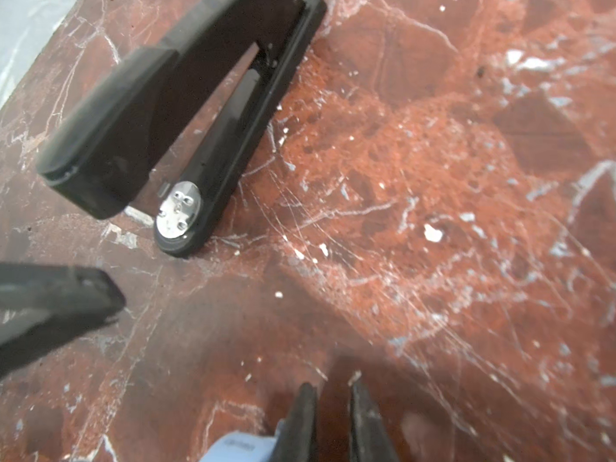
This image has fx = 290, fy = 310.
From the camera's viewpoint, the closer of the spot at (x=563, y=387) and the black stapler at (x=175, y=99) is the spot at (x=563, y=387).
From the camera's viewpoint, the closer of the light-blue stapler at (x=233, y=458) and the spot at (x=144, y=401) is the light-blue stapler at (x=233, y=458).
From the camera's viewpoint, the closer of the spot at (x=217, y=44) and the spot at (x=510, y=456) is the spot at (x=510, y=456).
